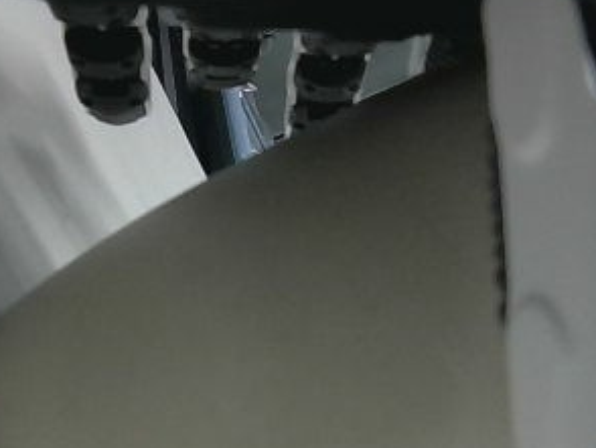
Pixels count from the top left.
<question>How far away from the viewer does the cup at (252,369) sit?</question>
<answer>Somewhere near 11.6 centimetres.</answer>
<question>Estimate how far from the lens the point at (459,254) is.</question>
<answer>The camera is 10.8 centimetres from the point at (459,254).</answer>
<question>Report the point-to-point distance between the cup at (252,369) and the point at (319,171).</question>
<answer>approx 2.6 centimetres</answer>
